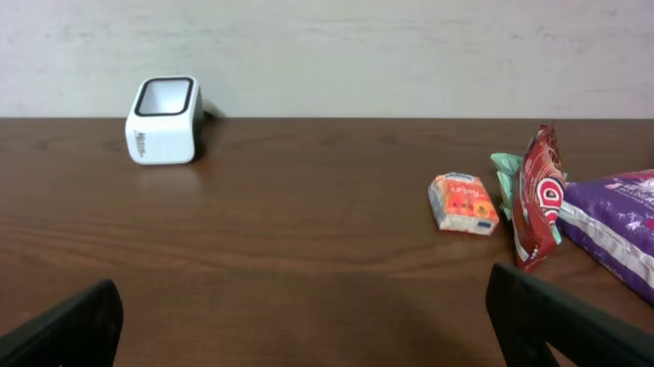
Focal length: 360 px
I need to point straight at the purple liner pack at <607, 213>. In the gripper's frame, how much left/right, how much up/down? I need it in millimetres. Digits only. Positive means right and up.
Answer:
(264, -87)
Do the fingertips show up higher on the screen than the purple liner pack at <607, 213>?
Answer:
no
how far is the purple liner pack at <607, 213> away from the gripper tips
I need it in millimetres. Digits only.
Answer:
338
